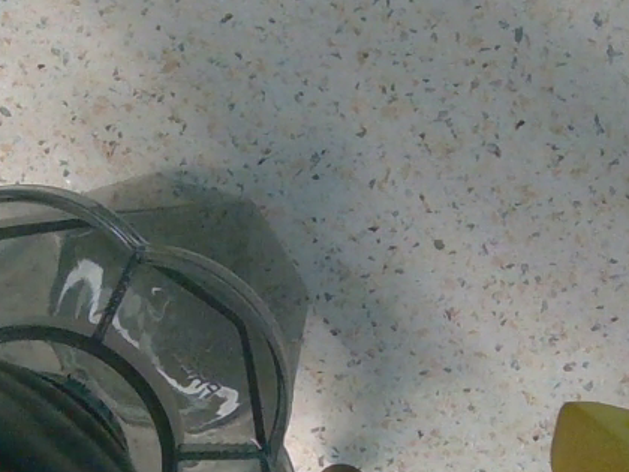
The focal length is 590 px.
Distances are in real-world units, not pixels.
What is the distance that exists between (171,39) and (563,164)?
0.138 meters

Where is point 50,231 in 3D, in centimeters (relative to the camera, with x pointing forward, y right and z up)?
(10.1, -4.6, 0.1)

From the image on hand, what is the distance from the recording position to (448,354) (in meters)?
0.205

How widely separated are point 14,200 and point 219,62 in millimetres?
107

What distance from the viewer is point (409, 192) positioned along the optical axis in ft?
0.652

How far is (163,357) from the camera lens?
102 millimetres

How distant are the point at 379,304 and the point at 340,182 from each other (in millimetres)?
44

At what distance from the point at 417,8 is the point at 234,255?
0.338 feet

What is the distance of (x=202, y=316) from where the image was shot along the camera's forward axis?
10.2cm

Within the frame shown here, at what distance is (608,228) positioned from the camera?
20.0 cm

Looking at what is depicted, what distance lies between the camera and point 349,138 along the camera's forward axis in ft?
0.645

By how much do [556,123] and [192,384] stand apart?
152mm

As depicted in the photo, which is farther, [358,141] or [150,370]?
[358,141]

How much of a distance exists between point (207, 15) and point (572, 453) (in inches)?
6.52

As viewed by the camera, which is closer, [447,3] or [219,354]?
[219,354]

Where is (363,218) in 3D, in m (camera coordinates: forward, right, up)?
(0.200, 0.016, 0.006)

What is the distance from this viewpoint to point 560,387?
20.7 cm

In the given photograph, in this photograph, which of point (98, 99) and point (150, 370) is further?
point (98, 99)

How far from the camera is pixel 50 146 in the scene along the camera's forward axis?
0.647 feet

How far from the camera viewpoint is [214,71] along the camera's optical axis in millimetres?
194

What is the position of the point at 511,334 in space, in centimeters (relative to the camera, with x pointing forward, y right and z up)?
(20.4, 6.8, -3.4)
